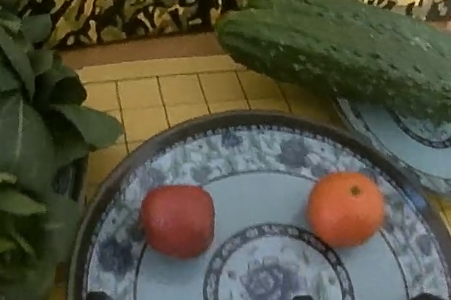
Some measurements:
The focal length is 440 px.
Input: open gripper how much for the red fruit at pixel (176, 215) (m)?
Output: Probably around 0.028 metres.
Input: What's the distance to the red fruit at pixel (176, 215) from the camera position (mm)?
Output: Depth: 167 millimetres.
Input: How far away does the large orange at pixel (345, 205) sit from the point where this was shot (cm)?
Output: Looks like 17.9 centimetres.
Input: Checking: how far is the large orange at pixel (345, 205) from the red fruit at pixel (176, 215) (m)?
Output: Roughly 0.071 metres in a straight line.
